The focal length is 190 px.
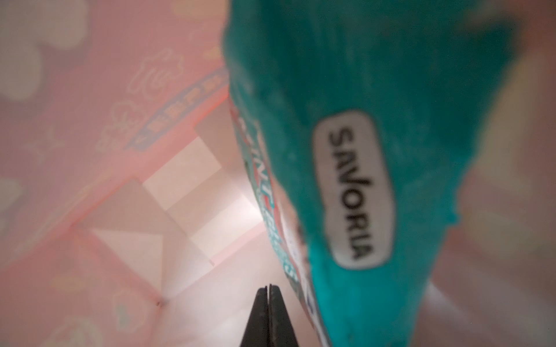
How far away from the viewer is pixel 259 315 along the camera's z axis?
0.073m

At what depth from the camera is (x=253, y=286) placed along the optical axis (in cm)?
16.5
